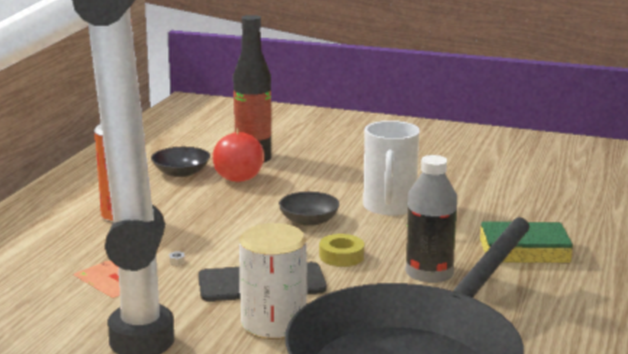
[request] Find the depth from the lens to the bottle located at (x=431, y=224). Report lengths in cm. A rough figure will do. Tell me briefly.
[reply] 125 centimeters.
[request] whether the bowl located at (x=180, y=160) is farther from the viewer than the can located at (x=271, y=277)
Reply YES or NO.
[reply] YES.
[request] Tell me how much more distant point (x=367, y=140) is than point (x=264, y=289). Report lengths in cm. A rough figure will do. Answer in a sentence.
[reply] It's 32 centimeters farther away.
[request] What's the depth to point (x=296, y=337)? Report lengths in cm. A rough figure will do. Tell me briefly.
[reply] 109 centimeters from the camera.
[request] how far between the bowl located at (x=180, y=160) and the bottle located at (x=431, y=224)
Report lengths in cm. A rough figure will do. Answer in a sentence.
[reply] That's roughly 53 centimeters.
